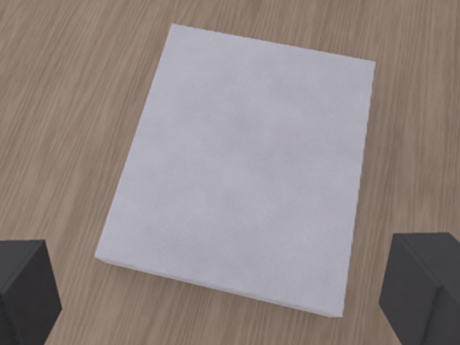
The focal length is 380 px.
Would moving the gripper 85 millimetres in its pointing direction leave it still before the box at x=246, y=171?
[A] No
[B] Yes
[B] Yes
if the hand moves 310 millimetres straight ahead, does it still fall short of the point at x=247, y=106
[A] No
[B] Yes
[A] No
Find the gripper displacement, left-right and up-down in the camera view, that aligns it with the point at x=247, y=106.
18 millimetres right and 10 millimetres up
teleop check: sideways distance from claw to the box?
16 millimetres right
